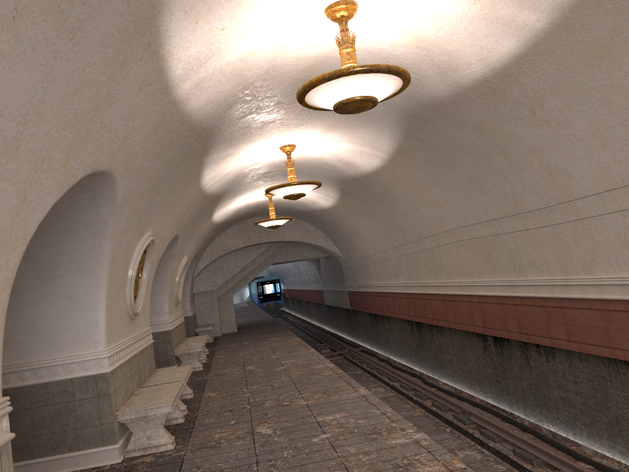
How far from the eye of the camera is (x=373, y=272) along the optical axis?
52.4 ft

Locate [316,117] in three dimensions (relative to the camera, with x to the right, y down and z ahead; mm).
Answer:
(23, -1750, 8022)

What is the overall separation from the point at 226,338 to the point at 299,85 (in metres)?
13.6

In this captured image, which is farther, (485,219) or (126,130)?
(485,219)

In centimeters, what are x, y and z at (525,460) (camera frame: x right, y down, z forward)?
(269, 286, 694)

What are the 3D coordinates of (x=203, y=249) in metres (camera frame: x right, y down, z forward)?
(-3.60, 0.45, 17.68)

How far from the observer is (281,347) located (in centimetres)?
1397

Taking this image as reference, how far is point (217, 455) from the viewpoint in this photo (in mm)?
5647

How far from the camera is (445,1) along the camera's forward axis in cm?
474

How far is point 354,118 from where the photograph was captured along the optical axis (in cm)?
806

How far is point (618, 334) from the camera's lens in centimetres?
606

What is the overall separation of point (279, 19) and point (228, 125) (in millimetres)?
2462

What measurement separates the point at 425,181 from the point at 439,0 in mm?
4772

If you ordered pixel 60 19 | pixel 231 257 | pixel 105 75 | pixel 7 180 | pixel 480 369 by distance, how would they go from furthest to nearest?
pixel 231 257 > pixel 480 369 > pixel 105 75 > pixel 7 180 > pixel 60 19

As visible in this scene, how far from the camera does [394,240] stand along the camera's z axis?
1298 cm

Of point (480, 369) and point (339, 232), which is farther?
point (339, 232)

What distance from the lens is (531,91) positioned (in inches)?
219

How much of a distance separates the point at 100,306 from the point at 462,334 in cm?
699

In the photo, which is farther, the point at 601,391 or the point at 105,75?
the point at 601,391

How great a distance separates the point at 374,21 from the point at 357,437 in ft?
13.5

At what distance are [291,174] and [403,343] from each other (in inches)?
271

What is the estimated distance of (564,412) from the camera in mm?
7463

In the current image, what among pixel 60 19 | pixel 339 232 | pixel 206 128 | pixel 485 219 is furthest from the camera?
pixel 339 232
